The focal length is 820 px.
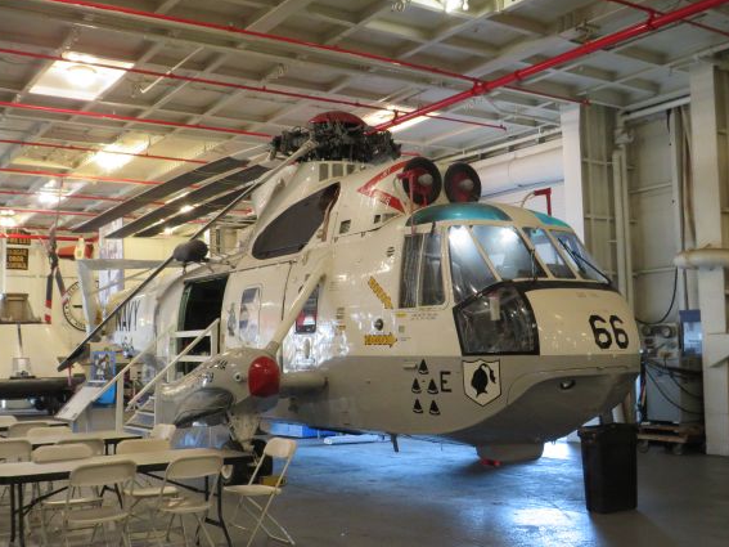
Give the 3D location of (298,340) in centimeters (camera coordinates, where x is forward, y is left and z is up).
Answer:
(823, 66, -67)

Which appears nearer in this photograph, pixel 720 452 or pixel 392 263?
pixel 392 263

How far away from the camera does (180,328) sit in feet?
34.8

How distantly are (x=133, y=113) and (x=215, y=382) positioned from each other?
7.11m

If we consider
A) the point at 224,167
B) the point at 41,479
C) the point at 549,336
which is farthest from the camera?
the point at 224,167

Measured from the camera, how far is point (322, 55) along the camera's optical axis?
34.7ft

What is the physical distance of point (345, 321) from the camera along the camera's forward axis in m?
7.66

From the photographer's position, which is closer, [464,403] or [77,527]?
[77,527]

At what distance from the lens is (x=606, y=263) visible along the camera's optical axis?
1281 centimetres

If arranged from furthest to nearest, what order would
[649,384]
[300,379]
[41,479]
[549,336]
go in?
[649,384], [300,379], [549,336], [41,479]

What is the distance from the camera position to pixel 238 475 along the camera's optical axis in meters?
8.39

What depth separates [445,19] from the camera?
988 centimetres

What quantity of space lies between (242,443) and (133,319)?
505 cm

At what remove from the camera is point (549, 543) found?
242 inches

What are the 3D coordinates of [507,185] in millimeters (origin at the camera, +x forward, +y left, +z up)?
(14488, -2500, 1532)

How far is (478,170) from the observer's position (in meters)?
15.1

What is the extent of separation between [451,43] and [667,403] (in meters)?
5.96

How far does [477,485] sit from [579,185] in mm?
5678

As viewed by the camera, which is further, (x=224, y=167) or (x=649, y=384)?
(x=649, y=384)

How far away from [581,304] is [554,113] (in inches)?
292

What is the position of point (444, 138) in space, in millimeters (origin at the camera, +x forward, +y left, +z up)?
(15062, -1453, 2462)

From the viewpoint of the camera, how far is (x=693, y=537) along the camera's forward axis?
20.7 feet

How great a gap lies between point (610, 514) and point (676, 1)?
227 inches
